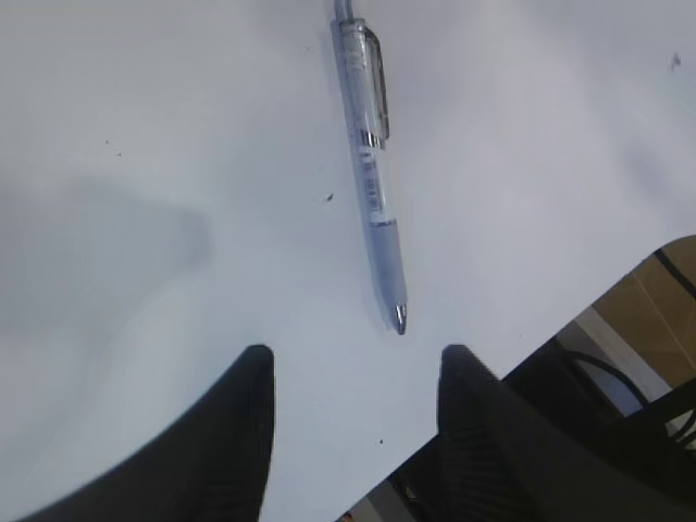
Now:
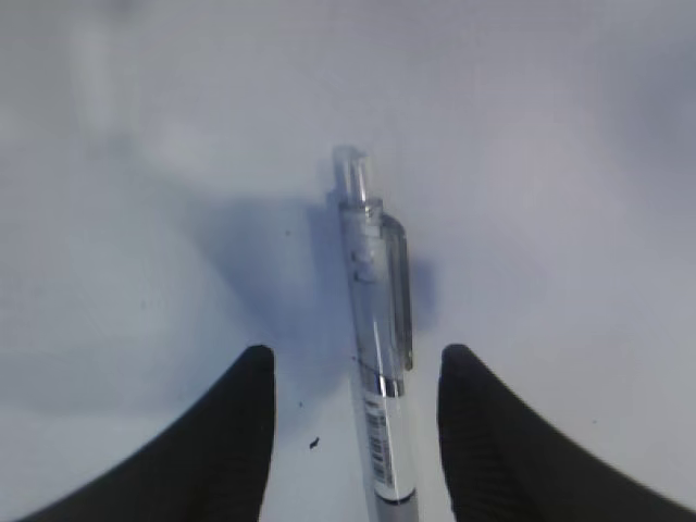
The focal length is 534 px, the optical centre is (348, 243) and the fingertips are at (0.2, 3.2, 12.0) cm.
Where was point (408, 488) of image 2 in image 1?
[392, 215]
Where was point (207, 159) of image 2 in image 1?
out of view
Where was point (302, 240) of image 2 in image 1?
[317, 53]
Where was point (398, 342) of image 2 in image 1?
[379, 115]
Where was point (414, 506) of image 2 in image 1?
[397, 229]
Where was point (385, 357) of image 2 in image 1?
[370, 119]
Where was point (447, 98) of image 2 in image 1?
out of view
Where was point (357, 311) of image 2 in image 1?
[352, 94]
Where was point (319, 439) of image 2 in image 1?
[333, 195]
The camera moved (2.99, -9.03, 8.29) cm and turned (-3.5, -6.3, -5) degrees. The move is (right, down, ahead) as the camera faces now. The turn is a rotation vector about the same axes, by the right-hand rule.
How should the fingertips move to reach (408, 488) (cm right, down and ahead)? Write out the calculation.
Same point in image 1: (392, 215)
Lens distortion: small
Without the rotation = (392, 215) rotated by (3.5, 6.3, 5) degrees = (456, 188)
Disparity in y = 188 - 488 = -300 px
Pixels from centre = 188 - 243 = -55 px
Depth = (focal length · move down - pixels from centre · move ahead) / disparity = (534 · (-9.03) - (-55) · 8.29) / (-300) = (-4822.02 - (-455.95)) / (-300) = -4366.07 / (-300) = 14.6 cm
Right of the camera = (x - centre x) · depth / focal length = (408 - 348) · 14.6 / 534 = 1.6 cm
Down from the camera = (y - centre y) · depth / focal length = (488 - 243) · 14.6 / 534 = 6.7 cm
Offset = (right, down, depth) - fingertips = (1.6, 6.7, 14.6) - (0.2, 3.2, 12.0) = (1.4, 3.5, 2.6) cm
Would the fingertips close on that exact spot? no
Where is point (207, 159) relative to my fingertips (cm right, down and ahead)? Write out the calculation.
Same point in image 1: out of view, so can't triangulate
Estimated depth ≈ 12.3 cm
Right of the camera = (x - centre x) · depth / focal length = (207 - 348) · 12.3 / 534 = -3.2 cm
Down from the camera = (y - centre y) · depth / focal length = (159 - 243) · 12.3 / 534 = -1.9 cm
Offset = (right, down, depth) - fingertips = (-3.2, -1.9, 12.3) - (0.2, 3.2, 12.0) = (-3.4, -5.1, 0.3) cm
Would the fingertips close on that exact spot? no
